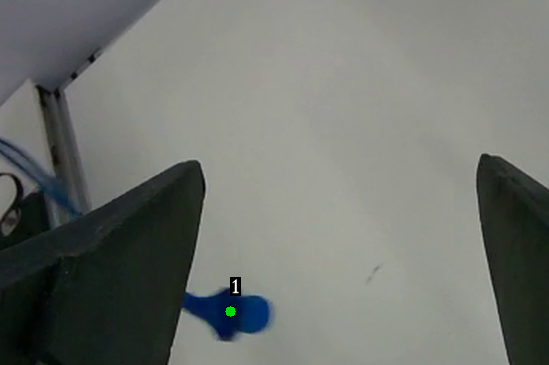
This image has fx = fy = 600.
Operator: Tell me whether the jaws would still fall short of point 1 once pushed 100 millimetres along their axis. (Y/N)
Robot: N.
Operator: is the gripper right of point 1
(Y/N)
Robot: Y.
